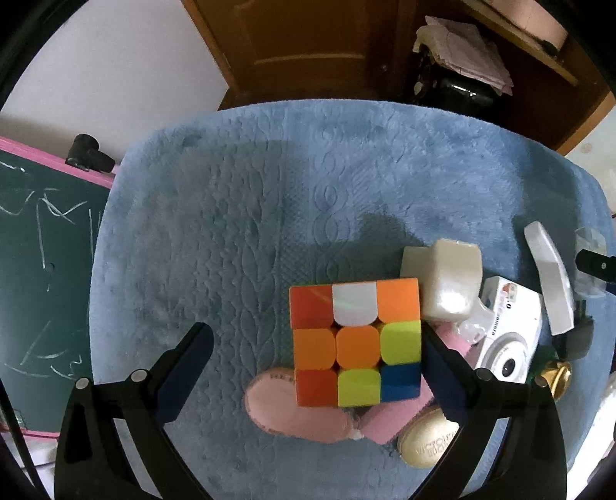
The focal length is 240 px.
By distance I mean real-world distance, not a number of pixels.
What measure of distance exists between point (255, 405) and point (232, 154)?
18.1 centimetres

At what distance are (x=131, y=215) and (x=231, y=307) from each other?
0.467 ft

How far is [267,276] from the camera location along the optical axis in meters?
0.147

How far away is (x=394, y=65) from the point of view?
2.344 feet

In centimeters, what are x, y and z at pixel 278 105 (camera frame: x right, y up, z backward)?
(-2.7, 13.2, -17.4)

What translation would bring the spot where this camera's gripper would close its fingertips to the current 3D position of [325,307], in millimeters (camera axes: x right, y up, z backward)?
(7, 15, 40)

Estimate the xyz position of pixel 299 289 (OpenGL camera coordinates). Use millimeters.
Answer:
(-4, -13, -93)

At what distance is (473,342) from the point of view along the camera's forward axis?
10.2 centimetres

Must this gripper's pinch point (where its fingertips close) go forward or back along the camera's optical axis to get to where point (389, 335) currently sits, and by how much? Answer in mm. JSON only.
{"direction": "back", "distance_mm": 46}

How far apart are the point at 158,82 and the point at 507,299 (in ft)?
3.284

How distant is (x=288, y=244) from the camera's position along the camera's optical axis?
0.149 metres

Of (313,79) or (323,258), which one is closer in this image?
(323,258)

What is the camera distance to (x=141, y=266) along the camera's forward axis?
16.5 centimetres

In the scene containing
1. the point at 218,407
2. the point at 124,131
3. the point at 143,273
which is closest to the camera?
the point at 218,407

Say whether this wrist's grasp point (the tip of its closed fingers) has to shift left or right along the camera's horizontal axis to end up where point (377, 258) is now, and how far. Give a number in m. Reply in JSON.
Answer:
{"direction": "right", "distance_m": 0.042}

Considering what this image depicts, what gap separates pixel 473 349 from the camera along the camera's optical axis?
0.359 ft

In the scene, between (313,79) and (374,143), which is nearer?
(374,143)

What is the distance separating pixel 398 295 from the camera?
0.087m

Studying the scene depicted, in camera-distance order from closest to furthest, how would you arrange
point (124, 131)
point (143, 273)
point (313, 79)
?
point (143, 273) → point (124, 131) → point (313, 79)

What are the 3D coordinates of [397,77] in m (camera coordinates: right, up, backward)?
(0.390, 0.794, -0.768)

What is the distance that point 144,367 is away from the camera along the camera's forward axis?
0.149 meters

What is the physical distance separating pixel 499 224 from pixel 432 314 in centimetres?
11.0

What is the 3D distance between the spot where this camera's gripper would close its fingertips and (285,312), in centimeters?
1.8

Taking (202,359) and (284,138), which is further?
(284,138)

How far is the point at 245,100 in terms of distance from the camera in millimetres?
987

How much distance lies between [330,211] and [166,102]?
0.883 m

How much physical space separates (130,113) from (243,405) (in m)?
0.820
